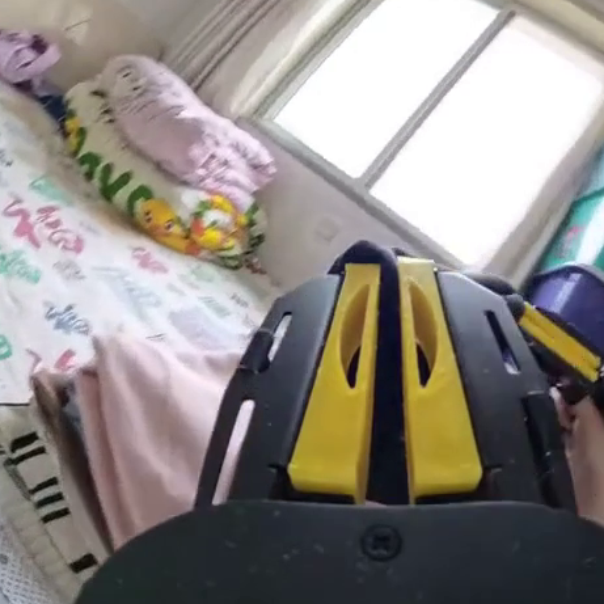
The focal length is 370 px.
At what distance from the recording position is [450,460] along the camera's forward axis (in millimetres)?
63

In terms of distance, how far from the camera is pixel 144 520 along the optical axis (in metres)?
0.322

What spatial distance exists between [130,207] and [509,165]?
5.796 feet

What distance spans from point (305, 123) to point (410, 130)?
65.5 cm

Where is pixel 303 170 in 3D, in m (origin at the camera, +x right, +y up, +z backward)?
(-0.010, 0.653, -1.788)

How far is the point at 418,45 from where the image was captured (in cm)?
182.9

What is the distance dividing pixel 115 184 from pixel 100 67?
1.336 m

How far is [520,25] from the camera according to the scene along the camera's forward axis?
159.0 cm

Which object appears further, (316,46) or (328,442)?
(316,46)

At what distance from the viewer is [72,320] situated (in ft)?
2.102

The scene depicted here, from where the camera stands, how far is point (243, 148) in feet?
4.591

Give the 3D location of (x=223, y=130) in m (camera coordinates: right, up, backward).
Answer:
(-0.314, 0.615, -1.270)

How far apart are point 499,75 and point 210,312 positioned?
1991 millimetres

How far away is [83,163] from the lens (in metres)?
1.292

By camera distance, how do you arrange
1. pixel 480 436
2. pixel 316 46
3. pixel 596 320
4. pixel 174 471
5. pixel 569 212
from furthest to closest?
pixel 316 46 → pixel 569 212 → pixel 596 320 → pixel 174 471 → pixel 480 436

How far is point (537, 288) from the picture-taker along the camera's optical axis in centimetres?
113.8

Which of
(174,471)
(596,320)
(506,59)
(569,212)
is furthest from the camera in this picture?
(506,59)

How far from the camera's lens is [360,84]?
6.428 ft

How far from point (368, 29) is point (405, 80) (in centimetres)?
51.5

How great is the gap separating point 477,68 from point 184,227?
1.830m

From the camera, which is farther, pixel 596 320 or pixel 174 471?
pixel 596 320

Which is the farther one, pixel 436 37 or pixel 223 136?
pixel 436 37

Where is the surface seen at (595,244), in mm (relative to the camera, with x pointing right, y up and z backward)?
(870, 155, -854)
